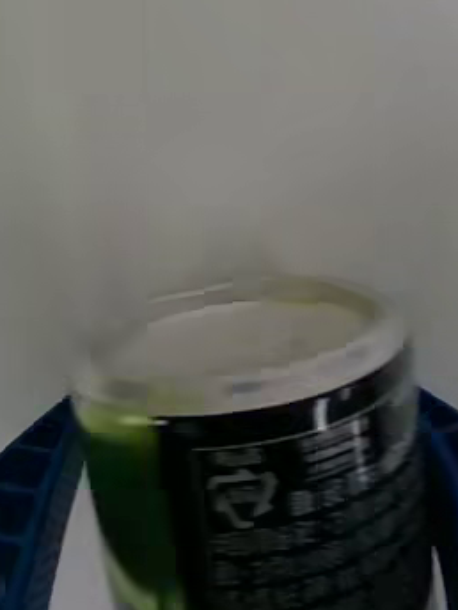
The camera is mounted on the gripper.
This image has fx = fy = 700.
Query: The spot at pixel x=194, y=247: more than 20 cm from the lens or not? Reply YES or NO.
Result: NO
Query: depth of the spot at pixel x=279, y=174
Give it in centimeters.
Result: 13.1
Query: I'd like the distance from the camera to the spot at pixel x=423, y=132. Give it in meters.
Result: 0.127
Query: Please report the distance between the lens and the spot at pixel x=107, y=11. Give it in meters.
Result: 0.124
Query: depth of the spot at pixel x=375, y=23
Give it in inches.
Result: 4.8
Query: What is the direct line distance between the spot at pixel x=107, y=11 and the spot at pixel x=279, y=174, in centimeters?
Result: 4.4
